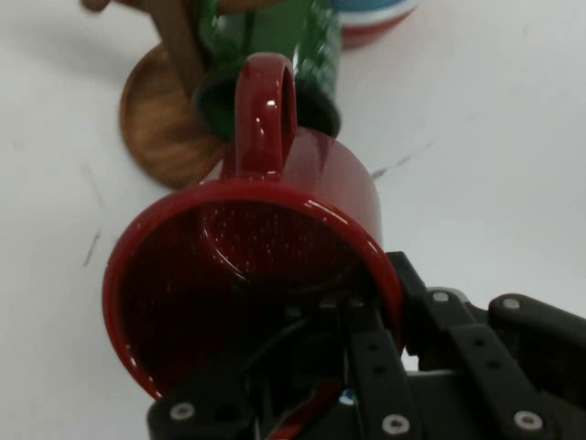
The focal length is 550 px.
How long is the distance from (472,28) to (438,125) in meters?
0.10

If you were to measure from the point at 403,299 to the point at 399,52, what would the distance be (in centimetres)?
34.6

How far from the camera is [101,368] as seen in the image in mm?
381

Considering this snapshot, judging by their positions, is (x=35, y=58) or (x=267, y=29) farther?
(x=35, y=58)

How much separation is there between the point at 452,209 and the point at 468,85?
0.352 ft

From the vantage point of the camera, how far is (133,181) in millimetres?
410

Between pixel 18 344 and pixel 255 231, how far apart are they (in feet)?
0.81

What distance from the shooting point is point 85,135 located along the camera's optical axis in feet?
1.38

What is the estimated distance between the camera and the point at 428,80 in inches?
17.92

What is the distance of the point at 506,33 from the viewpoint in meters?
0.47

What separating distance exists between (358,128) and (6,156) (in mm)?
265

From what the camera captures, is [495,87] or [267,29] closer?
[267,29]

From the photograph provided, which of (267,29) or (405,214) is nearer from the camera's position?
(267,29)

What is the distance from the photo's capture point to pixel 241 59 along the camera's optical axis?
28.9 cm

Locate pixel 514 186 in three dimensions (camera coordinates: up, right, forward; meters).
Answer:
(0.025, 0.171, 0.431)

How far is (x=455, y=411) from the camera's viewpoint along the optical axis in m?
0.10

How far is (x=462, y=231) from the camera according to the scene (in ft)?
1.38

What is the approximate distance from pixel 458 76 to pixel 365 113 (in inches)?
3.29

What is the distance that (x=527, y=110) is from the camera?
449 millimetres

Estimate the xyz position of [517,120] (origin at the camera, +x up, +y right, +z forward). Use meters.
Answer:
(0.079, 0.179, 0.446)

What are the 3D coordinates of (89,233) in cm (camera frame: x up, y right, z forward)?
(-1.0, -14.6, 40.0)
